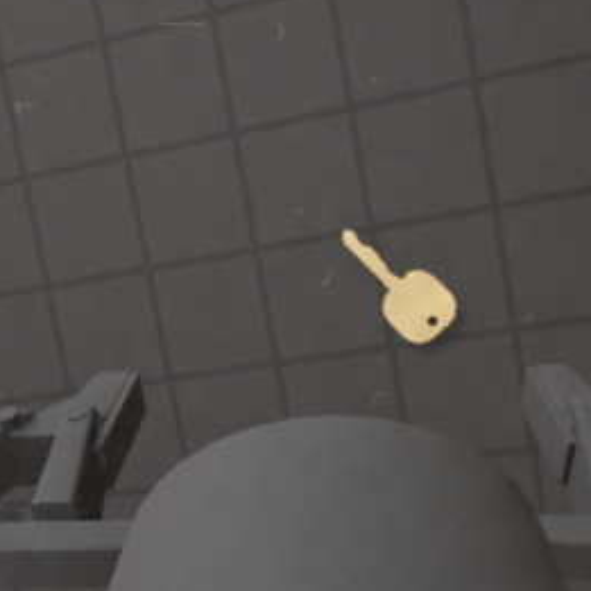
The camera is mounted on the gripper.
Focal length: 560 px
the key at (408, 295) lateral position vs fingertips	3.0 cm right
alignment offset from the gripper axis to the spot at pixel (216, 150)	4.5 cm left and 3.4 cm up
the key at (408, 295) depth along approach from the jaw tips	7.6 cm
